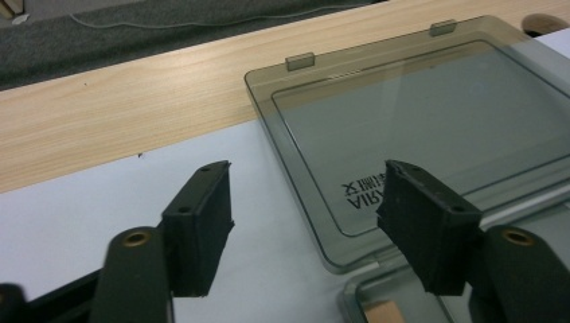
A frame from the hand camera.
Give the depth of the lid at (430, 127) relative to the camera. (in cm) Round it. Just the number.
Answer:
18
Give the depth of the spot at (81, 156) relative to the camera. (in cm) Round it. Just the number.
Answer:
19
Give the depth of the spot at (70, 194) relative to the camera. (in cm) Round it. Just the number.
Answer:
15
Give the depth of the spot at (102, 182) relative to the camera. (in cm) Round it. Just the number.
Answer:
16
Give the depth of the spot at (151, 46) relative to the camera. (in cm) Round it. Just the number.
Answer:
112
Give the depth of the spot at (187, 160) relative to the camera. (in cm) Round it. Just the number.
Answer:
17
